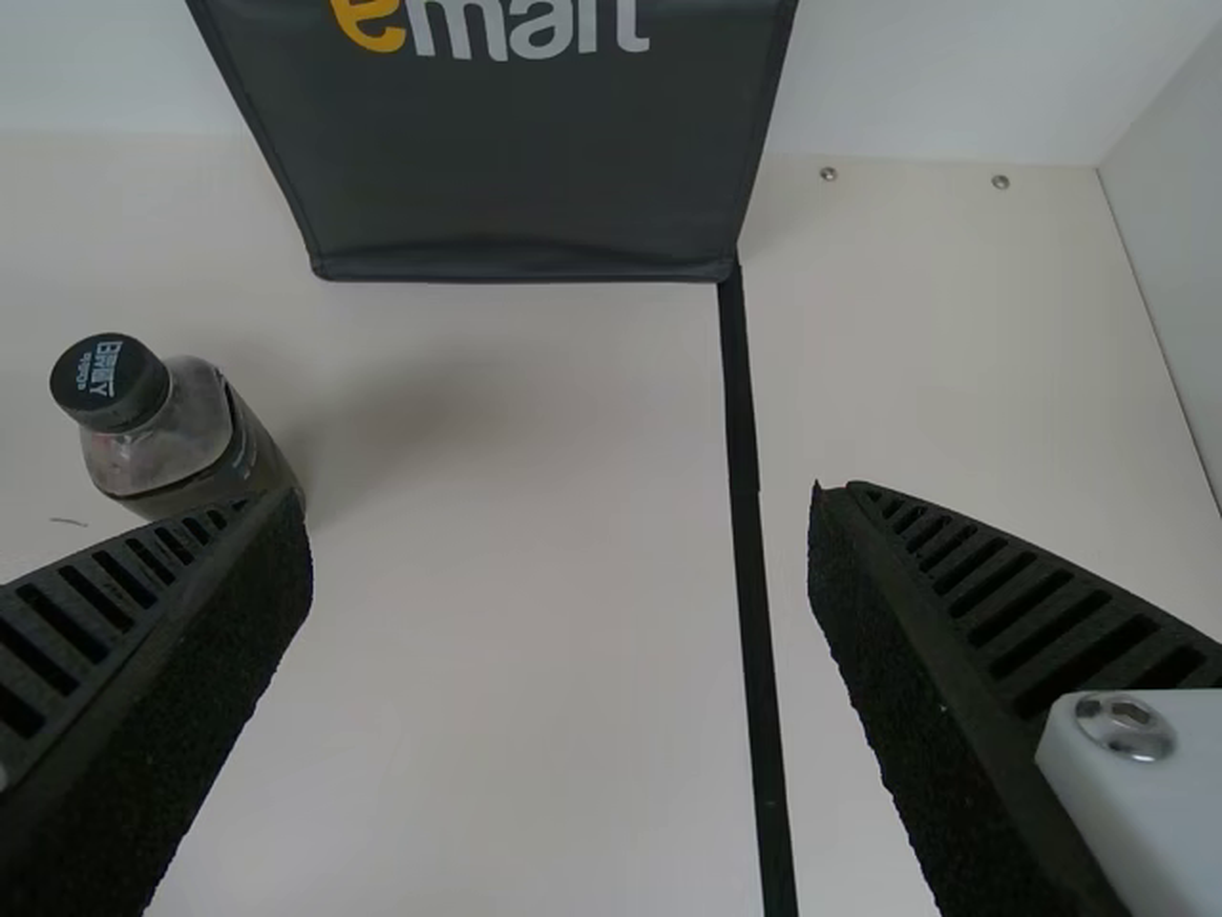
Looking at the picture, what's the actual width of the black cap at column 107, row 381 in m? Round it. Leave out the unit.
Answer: 0.04
